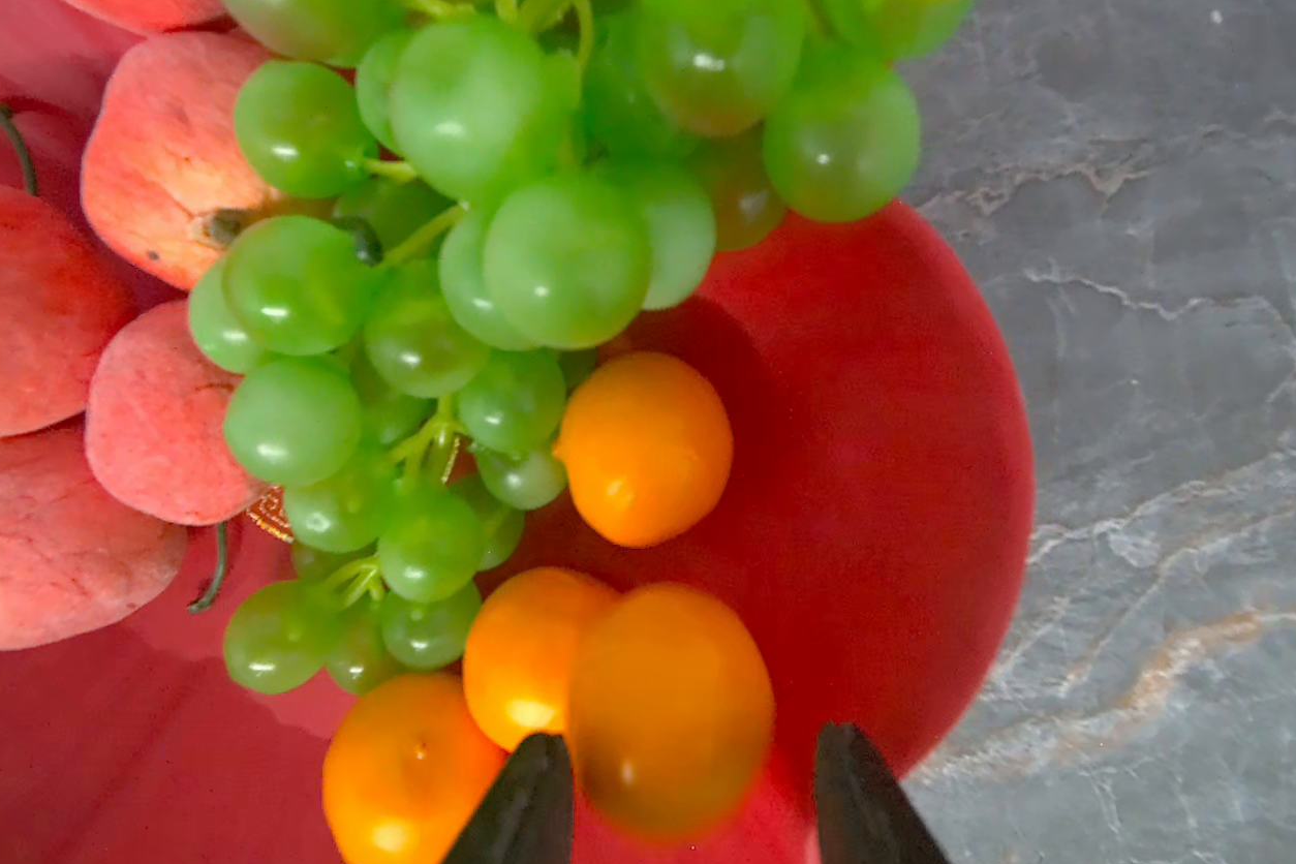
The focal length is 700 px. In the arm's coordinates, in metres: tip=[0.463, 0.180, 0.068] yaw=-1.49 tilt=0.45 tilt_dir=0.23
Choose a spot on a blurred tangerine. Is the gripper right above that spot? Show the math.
Blurred tangerine: pixel (671, 708)
Spot straight below the gripper: (696, 766)
Offset right in the picture ≈ -0.003 m
Offset up in the picture ≈ 0.007 m
Picture right, in the arm's axes = (cos(yaw), sin(yaw)) = (cos(-1.49), sin(-1.49)) = (0.081, -0.997)
Picture up, in the arm's axes = (-sin(yaw), cos(yaw)) = (0.997, 0.081)
Move = offset right * picture right + offset up * picture up = -0.003 * (0.081, -0.997) + 0.007 * (0.997, 0.081) = (0.007, 0.004) m
New position = tip + move = (0.463, 0.180) + (0.007, 0.004) = (0.470, 0.184) m
Length of the move = sqrt(0.007^2 + 0.004^2) = 0.008 m
Lined up (within 0.02 m)? 0.008 < 0.02, so yes
